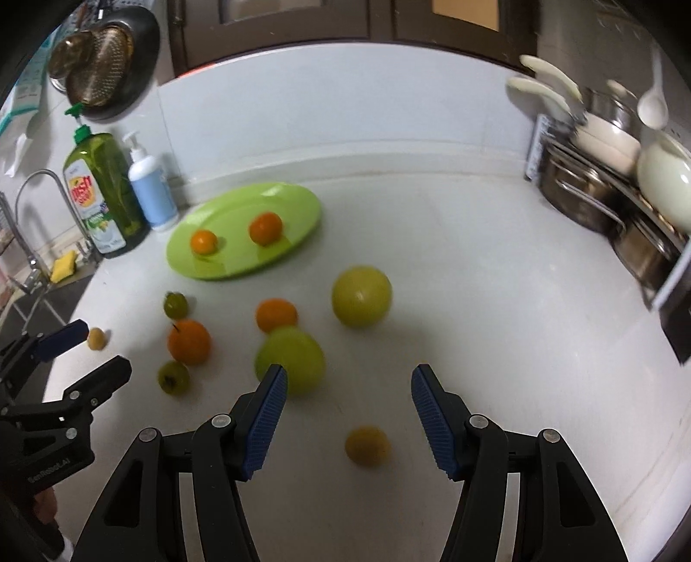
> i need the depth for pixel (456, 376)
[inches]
approx. 7.7 in
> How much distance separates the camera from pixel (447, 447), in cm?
approx. 6.8 cm
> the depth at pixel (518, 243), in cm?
approx. 31.0 cm
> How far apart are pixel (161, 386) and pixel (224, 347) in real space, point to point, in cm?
approx. 7.0 cm
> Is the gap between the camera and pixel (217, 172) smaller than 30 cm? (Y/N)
N
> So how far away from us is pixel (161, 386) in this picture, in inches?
approx. 6.7 in
